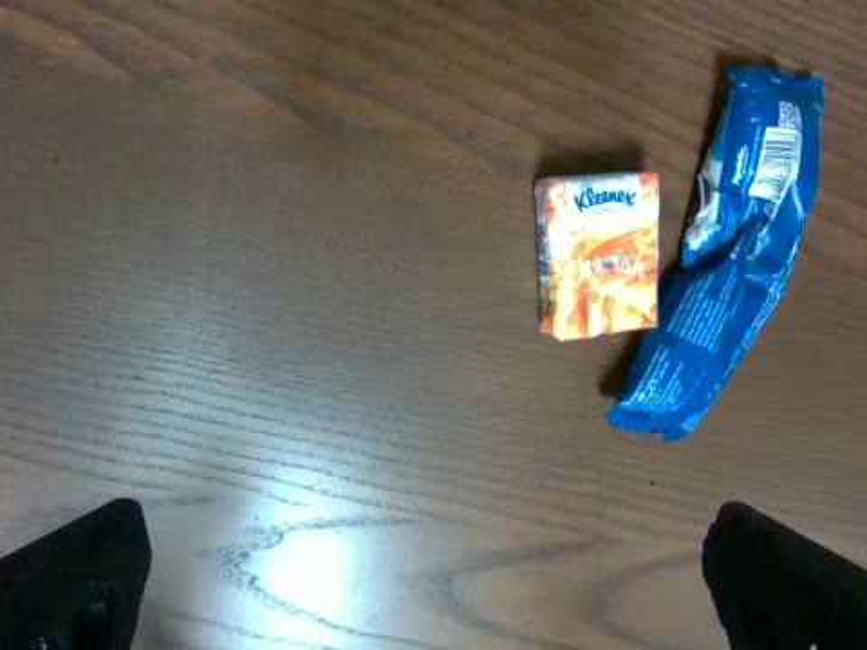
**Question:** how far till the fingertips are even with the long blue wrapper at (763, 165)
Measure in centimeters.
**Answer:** 20.3 centimeters.

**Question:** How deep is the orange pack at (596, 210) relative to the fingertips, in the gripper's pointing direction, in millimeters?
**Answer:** 185 millimeters.

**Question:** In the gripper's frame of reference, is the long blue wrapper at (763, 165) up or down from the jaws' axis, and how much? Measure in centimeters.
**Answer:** Up: 2.1 centimeters.

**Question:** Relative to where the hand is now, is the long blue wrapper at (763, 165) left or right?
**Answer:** Right.

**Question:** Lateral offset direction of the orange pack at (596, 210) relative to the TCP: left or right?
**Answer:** Right.

